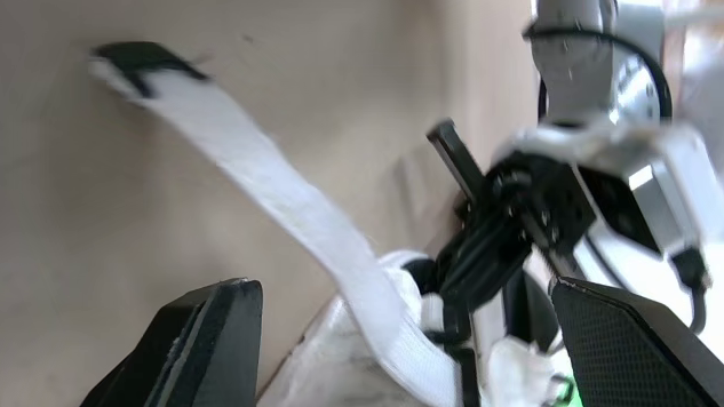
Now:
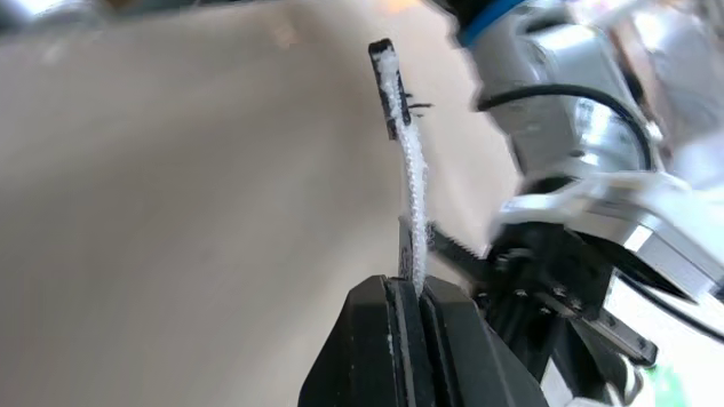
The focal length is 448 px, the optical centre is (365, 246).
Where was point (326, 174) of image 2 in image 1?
[377, 39]
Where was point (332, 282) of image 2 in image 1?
[350, 140]
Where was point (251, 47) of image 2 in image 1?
out of view
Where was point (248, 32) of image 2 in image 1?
out of view
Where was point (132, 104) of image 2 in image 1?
out of view
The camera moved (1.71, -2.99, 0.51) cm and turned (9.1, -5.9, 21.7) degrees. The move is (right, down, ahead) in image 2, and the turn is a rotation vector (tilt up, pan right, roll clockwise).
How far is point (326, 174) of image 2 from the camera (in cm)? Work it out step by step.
Same point in image 1: (377, 39)
Lens distortion: small
Without the rotation = (377, 39) rotated by (-9.1, 5.9, -21.7) degrees = (360, 120)
Parallax in y = 120 - 174 = -54 px
Pixels from centre = 120 - 246 = -126 px
Depth = (focal length · move down - pixels from centre · move ahead) / parallax = (448 · (-2.99) - (-126) · 0.51) / (-54) = (-1339.52 - (-64.26)) / (-54) = -1275.26 / (-54) = 23.6 cm
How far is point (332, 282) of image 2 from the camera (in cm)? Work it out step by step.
Same point in image 1: (350, 140)
Lens distortion: small
Without the rotation = (350, 140) rotated by (-9.1, 5.9, -21.7) degrees = (371, 216)
Parallax in y = 216 - 282 = -66 px
Pixels from centre = 216 - 246 = -30 px
Depth = (focal length · move down - pixels from centre · move ahead) / parallax = (448 · (-2.99) - (-30) · 0.51) / (-66) = (-1339.52 - (-15.3)) / (-66) = -1324.22 / (-66) = 20.1 cm
